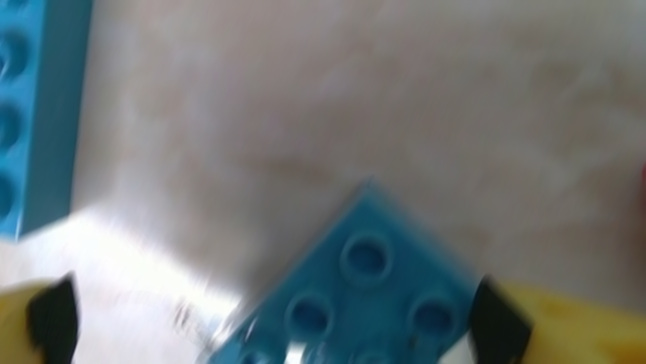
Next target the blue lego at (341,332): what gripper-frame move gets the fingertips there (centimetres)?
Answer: 1.4 to the right, 1.2 down and 0.5 forward
